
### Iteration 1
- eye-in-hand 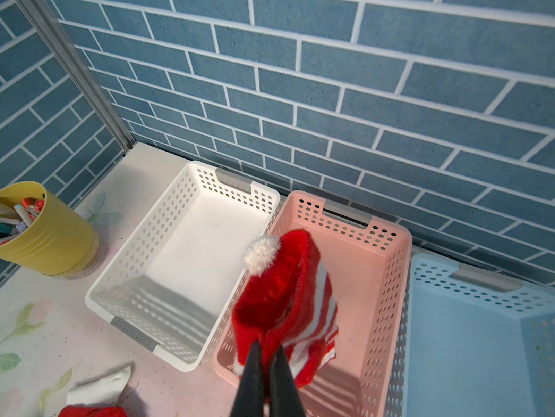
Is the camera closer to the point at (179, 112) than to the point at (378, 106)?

no


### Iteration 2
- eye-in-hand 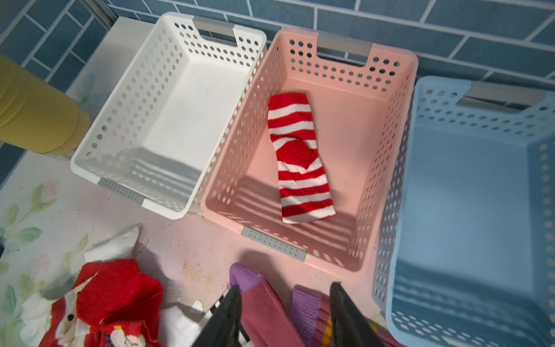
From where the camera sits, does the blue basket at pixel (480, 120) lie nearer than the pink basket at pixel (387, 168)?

no

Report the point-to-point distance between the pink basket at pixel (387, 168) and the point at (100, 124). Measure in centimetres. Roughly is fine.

42 cm

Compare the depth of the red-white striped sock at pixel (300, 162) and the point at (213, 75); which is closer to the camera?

the red-white striped sock at pixel (300, 162)


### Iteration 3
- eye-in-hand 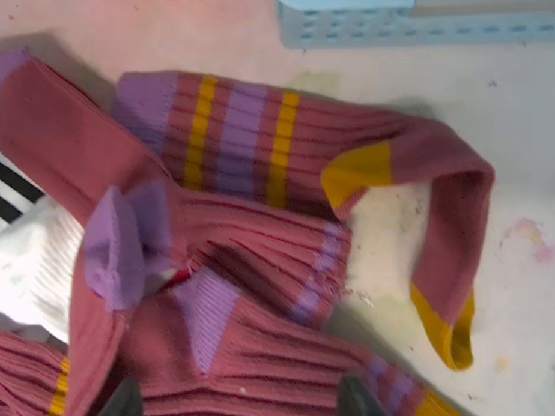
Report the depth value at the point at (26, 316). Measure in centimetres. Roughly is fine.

24 cm

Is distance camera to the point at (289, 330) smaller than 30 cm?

yes

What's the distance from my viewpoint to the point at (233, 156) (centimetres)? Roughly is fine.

25 cm

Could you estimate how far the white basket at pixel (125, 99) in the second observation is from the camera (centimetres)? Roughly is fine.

33 cm

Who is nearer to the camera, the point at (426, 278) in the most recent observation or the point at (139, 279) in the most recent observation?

the point at (139, 279) in the most recent observation


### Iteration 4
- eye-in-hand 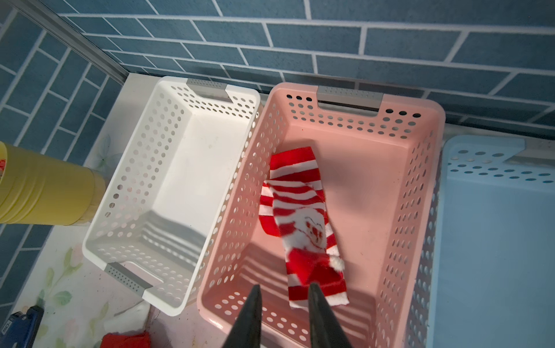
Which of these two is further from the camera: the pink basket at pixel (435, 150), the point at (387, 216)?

the point at (387, 216)

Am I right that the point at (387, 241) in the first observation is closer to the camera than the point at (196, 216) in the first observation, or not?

yes

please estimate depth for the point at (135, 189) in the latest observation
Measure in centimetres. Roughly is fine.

34 cm

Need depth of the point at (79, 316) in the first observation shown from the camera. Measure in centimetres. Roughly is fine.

40 cm

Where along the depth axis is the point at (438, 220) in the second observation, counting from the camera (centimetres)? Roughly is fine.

29 cm

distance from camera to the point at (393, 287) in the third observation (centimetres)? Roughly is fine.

26 cm

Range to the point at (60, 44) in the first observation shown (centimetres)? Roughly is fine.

44 cm

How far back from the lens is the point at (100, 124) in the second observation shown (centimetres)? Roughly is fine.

30 cm

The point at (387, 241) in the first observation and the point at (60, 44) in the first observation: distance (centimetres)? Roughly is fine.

73 cm

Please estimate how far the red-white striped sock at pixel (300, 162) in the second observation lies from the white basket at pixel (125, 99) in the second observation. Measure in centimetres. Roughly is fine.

31 cm

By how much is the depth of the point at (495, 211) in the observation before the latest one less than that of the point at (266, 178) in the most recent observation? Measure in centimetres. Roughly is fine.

4 cm

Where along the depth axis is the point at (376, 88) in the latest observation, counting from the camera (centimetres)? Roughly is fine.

29 cm

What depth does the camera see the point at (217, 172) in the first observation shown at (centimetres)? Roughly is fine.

46 cm

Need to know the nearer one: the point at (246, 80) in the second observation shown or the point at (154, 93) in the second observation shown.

the point at (246, 80) in the second observation shown

